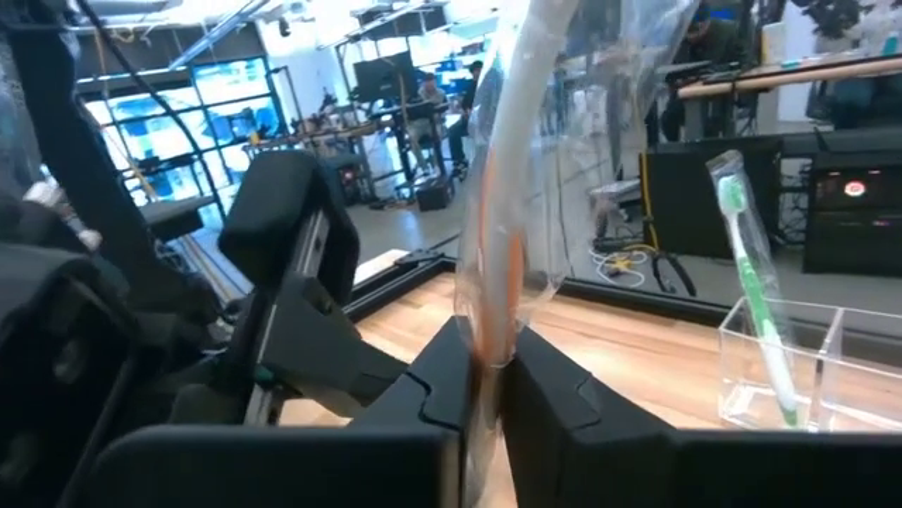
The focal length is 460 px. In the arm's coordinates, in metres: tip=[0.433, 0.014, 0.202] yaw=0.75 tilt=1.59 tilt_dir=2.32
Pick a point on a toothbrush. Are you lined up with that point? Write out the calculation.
Toothbrush: pixel (730, 191)
Spot straight below the gripper: below the picture
Offset right in the picture: about 0.201 m
Offset up in the picture: about 0.254 m
Picture right, in the arm's axes = (cos(yaw), sin(yaw)) = (cos(0.75), sin(0.75)) = (0.732, 0.682)
Picture up, in the arm's axes = (-sin(yaw), cos(yaw)) = (-0.682, 0.732)
Move = offset right * picture right + offset up * picture up = 0.201 * (0.732, 0.682) + 0.254 * (-0.682, 0.732) = (-0.026, 0.323) m
New position = tip + move = (0.433, 0.014) + (-0.026, 0.323) = (0.407, 0.337) m
Distance to move = sqrt((-0.026)^2 + 0.323^2) = 0.324 m
Lined up (within 0.02 m)? 0.324 >= 0.02, so no
